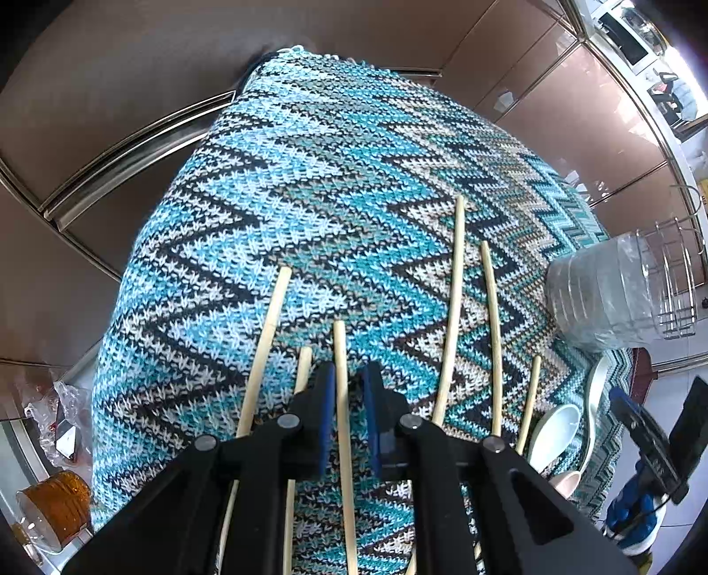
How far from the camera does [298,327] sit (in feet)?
0.403

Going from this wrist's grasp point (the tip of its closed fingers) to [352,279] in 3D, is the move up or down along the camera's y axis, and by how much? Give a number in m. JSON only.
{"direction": "up", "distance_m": 0.044}

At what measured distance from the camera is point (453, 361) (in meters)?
0.138

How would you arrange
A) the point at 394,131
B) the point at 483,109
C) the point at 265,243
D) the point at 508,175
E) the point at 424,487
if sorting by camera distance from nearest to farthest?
the point at 424,487 < the point at 265,243 < the point at 394,131 < the point at 508,175 < the point at 483,109

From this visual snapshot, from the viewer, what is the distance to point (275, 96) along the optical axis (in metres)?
0.152

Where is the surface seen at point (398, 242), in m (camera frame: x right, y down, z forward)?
(0.027, -0.031, 0.149)

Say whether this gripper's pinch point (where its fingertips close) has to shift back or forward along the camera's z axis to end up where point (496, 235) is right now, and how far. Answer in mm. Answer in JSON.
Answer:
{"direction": "forward", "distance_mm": 47}

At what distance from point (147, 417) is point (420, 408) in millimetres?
136

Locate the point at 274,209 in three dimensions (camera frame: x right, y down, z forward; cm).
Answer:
(-3.9, -4.5, 13.1)

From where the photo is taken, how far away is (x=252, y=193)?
0.426 ft

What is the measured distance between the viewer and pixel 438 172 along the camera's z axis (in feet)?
0.567

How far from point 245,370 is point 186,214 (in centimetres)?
8.5

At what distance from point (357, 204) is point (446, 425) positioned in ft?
0.441

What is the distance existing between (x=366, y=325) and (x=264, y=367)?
0.052m

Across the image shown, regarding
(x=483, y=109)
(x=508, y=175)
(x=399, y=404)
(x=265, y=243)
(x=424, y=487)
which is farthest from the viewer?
(x=483, y=109)

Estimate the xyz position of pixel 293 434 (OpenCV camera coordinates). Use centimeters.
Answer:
(-1.7, 4.1, 7.3)

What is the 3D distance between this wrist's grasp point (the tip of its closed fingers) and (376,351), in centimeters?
1.6

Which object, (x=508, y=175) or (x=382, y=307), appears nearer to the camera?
(x=382, y=307)

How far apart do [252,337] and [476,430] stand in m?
0.137

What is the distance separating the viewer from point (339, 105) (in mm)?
164

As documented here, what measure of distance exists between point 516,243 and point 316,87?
0.200m

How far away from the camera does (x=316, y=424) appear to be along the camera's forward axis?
0.079 metres

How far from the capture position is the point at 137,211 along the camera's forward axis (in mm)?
219

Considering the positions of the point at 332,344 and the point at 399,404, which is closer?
the point at 399,404

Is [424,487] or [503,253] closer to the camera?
[424,487]

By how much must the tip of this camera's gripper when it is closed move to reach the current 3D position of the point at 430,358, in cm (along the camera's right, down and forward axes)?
(4.3, -0.2, 0.8)

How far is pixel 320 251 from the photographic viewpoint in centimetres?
13.4
